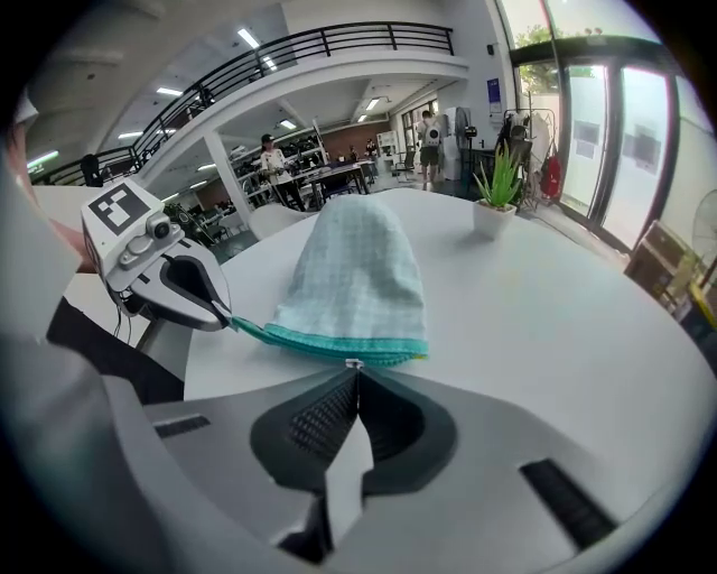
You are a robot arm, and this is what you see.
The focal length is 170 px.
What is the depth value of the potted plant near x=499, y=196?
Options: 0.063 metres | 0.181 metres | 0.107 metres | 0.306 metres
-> 0.181 metres
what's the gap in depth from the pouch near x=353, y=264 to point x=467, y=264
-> 0.024 metres.
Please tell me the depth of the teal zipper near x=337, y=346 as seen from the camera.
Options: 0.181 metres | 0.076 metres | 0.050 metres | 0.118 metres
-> 0.118 metres
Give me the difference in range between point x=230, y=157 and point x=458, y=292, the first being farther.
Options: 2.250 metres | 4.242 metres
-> 2.250 metres
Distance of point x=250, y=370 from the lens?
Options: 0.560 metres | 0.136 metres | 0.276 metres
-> 0.136 metres
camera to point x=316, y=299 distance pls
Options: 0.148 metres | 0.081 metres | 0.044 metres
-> 0.148 metres
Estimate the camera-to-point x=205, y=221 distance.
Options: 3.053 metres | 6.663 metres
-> 3.053 metres
